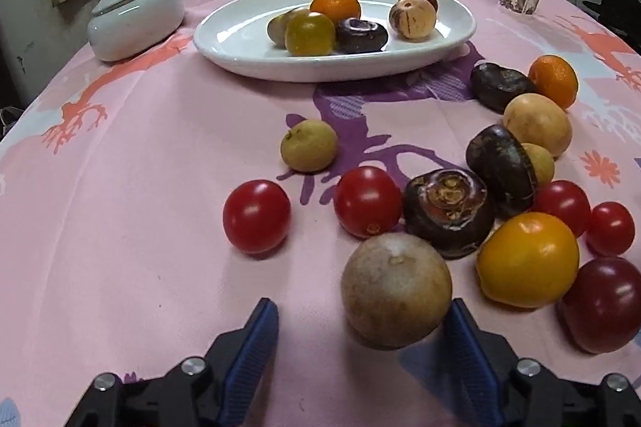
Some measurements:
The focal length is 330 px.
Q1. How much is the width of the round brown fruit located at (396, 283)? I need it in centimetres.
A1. 3.8

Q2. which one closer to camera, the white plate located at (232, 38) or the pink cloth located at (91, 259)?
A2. pink cloth

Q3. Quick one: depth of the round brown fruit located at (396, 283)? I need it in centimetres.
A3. 10.0

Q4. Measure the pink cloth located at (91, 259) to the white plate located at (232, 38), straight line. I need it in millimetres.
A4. 236

